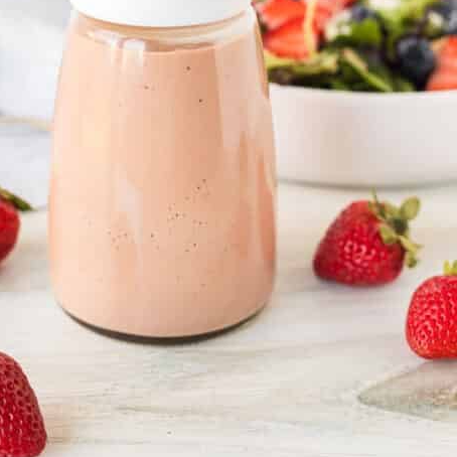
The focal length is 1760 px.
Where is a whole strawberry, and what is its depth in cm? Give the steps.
Position in the image: (367, 244)
Opposite edges: (315, 273), (419, 210)
Span in the image = sqrt((419 - 315)^2 + (273 - 210)^2) = 122 px
Actual span ≈ 4.6 cm
Depth = focal length * actual span / span in the image = 1760 * 4.6 / 122 = 66.4 cm
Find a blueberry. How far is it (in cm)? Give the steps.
Position in the image: (415, 59)
Opposite edges: (409, 36), (423, 87)
Span in the image = sqrt((423 - 409)^2 + (87 - 36)^2) = 53 px
Actual span ≈ 2.3 cm
Depth = focal length * actual span / span in the image = 1760 * 2.3 / 53 = 76.4 cm
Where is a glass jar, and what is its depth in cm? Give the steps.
Position in the image: (161, 177)
Opposite edges: (161, 337), (164, 29)
Span in the image = sqrt((164 - 161)^2 + (337 - 29)^2) = 308 px
Actual span ≈ 10.7 cm
Depth = focal length * actual span / span in the image = 1760 * 10.7 / 308 = 61.1 cm
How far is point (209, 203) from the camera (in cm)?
60.8
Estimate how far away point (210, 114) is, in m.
0.601
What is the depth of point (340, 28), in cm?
79.4
